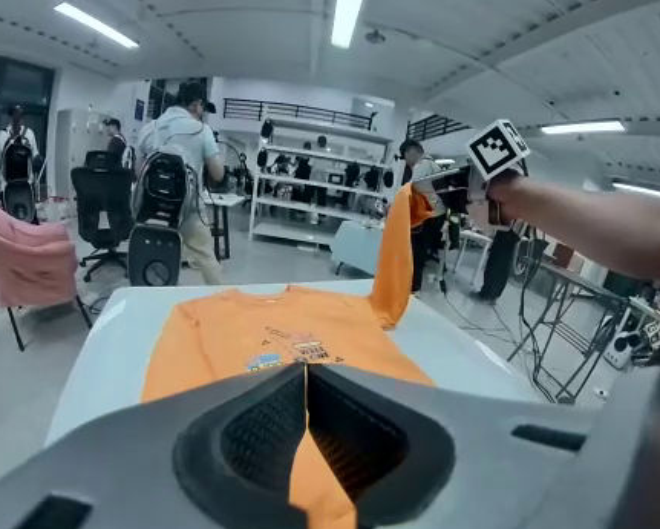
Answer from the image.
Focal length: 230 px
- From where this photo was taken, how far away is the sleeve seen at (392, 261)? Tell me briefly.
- The sleeve seen at (392, 261) has a depth from the camera of 0.48 m.
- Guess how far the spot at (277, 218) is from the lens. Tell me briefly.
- The distance between the lens and the spot at (277, 218) is 4.23 m.
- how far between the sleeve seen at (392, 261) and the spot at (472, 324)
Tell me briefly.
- The Euclidean distance from the sleeve seen at (392, 261) to the spot at (472, 324) measures 2.31 m.
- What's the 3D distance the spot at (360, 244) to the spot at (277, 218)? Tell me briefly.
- The distance separating the spot at (360, 244) and the spot at (277, 218) is roughly 2.29 m.
